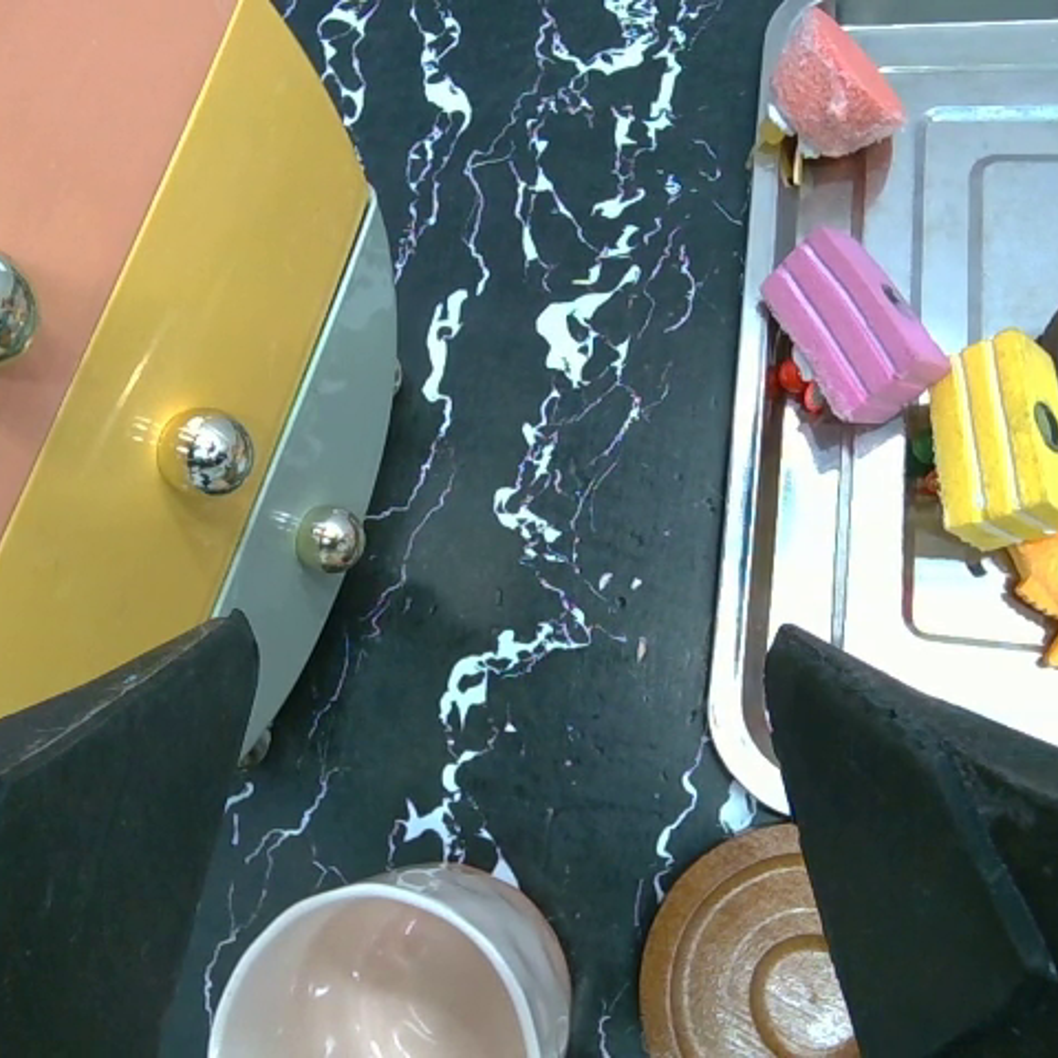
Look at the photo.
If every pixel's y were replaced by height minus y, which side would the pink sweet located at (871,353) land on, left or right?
right
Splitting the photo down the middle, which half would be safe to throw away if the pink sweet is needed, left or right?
left
